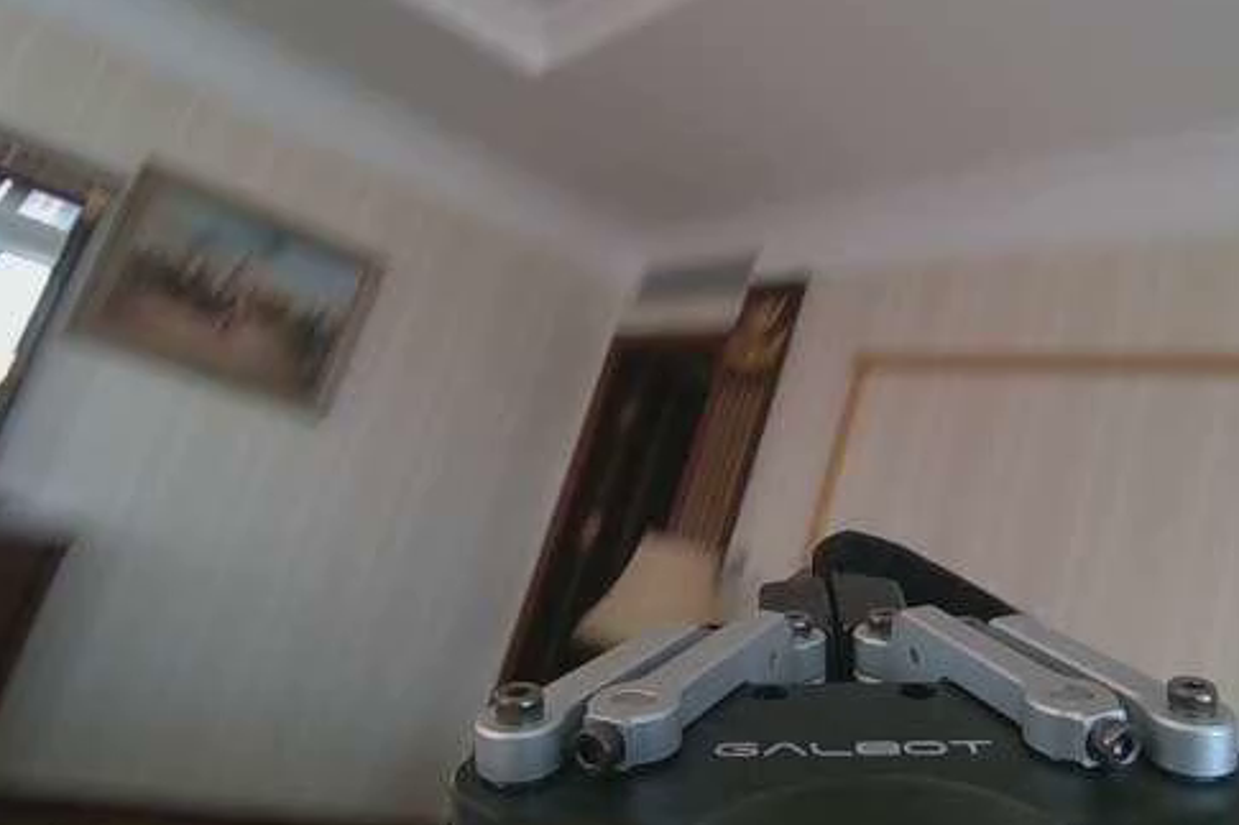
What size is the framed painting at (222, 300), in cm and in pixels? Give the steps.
Actual span: about 57.6 cm
Opposite edges: (195, 371), (259, 206)
Span in pixels = sqrt((259 - 195)^2 + (371 - 206)^2) = 177 px
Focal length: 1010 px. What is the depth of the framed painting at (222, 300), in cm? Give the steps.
Depth = focal length * actual span / span in pixels = 1010 * 57.6 / 177 = 328.7 cm
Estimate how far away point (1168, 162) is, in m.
2.358
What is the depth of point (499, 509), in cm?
387.3
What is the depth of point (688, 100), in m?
2.854
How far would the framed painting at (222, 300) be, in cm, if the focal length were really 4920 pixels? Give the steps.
Depth = focal length * actual span / span in pixels = 4920 * 57.6 / 177 = 1601.1 cm
